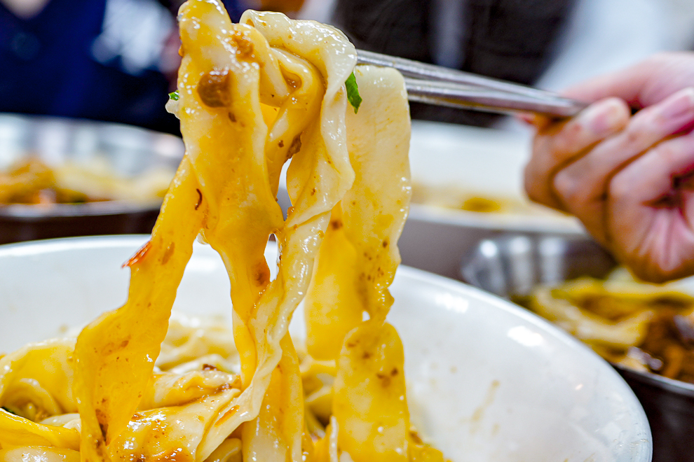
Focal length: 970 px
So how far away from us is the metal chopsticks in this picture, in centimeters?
26.1 centimeters
